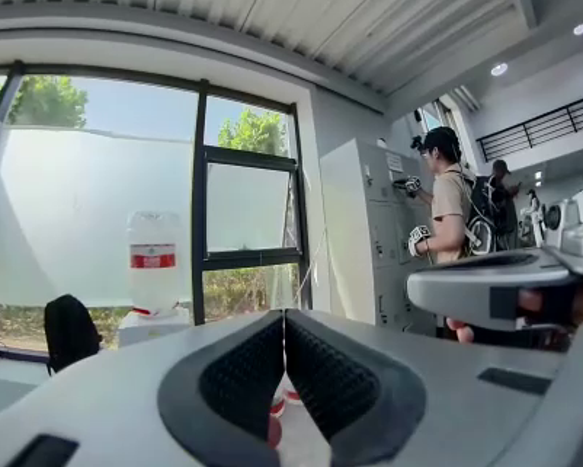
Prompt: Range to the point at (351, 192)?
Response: 147.0 centimeters.

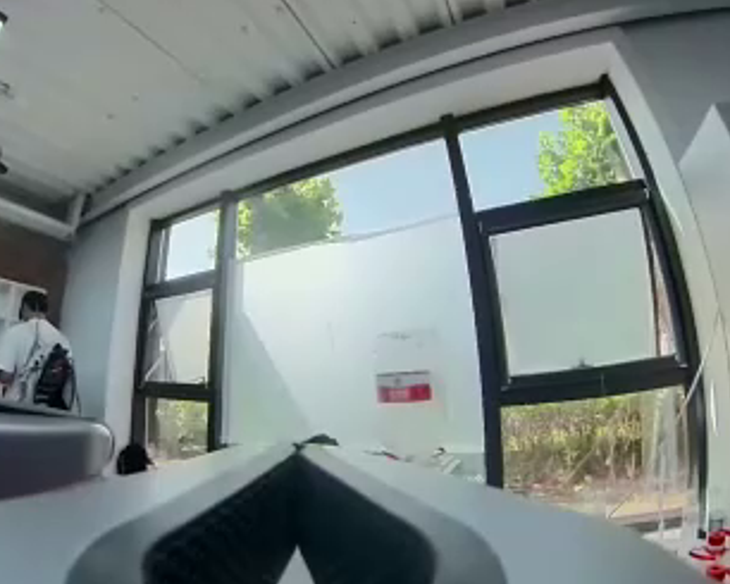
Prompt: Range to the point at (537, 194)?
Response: 175.4 centimeters.

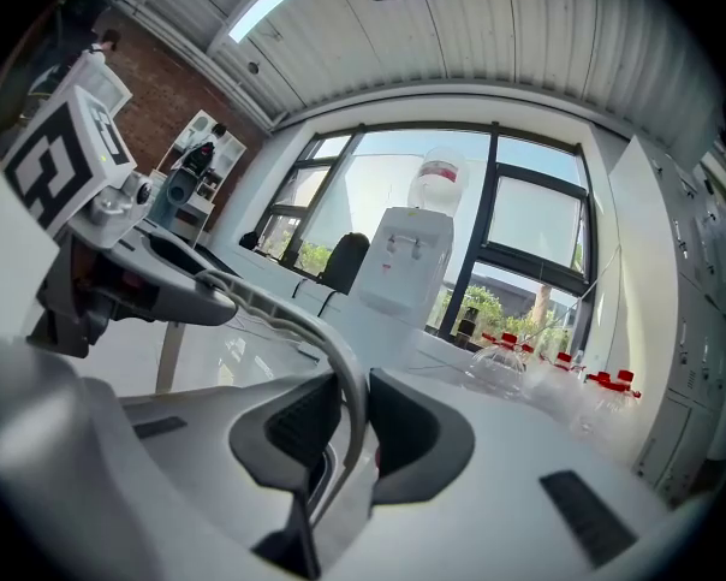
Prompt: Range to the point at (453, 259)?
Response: 121.6 centimeters.

